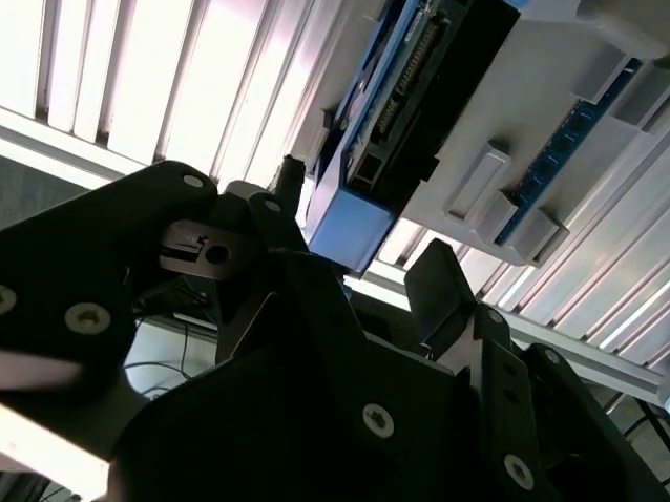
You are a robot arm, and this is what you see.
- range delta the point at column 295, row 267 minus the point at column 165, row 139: -196 mm
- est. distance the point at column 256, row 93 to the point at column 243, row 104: 12 mm
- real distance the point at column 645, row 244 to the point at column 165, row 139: 375 mm
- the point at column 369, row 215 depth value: 140 mm
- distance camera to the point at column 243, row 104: 274 mm
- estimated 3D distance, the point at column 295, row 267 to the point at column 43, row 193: 1411 mm
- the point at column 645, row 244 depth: 329 mm
